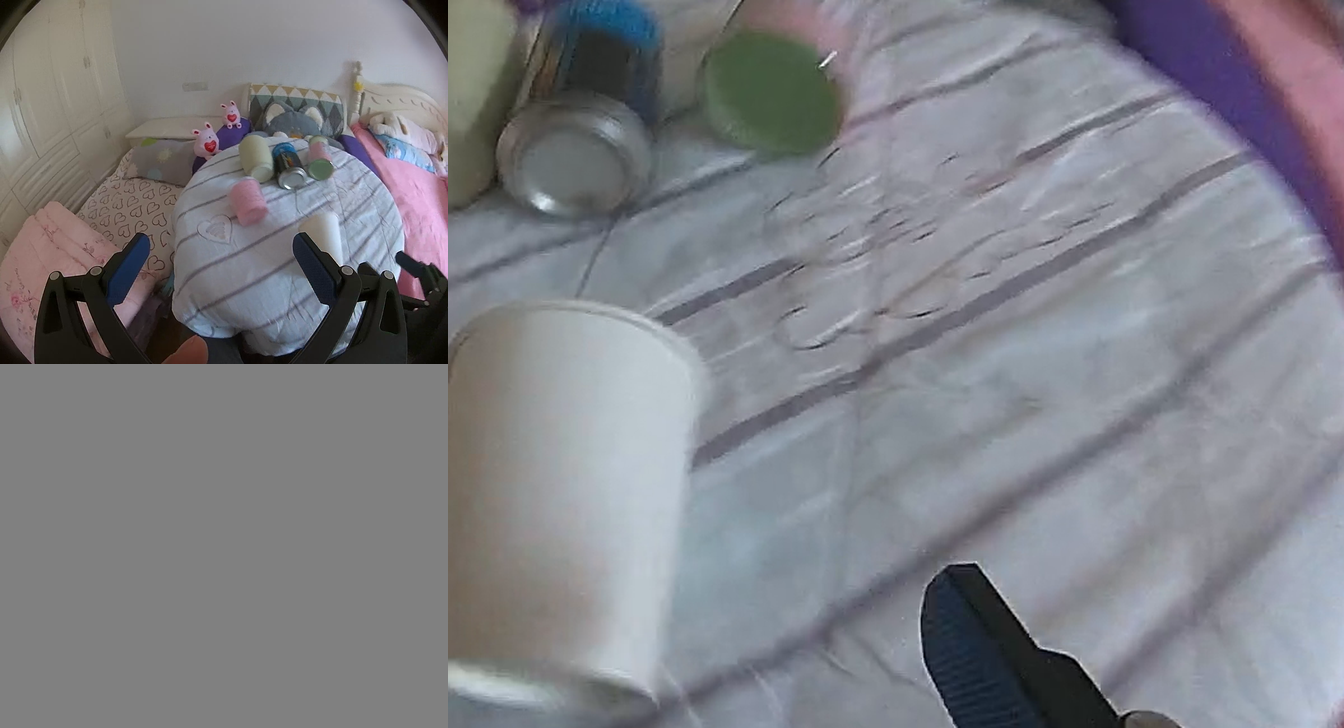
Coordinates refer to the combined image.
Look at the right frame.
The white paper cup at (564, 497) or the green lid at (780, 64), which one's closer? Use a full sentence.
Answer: From the camera's viewpoint, the closer of the green lid at (780, 64) and the white paper cup at (564, 497) is the white paper cup.
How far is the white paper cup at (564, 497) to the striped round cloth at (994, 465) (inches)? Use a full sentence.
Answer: The striped round cloth at (994, 465) lies at a distance from the white paper cup at (564, 497) of about 5.0 in.
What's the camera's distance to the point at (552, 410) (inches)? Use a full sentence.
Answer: The camera is separated from the point at (552, 410) by 6.7 in.
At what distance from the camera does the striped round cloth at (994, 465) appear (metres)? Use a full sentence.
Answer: Measured from the camera, the striped round cloth at (994, 465) is 0.238 m away.
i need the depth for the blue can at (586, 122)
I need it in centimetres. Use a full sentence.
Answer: The camera is separated from the blue can at (586, 122) by 27.6 cm.
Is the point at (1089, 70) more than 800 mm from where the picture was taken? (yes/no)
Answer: no
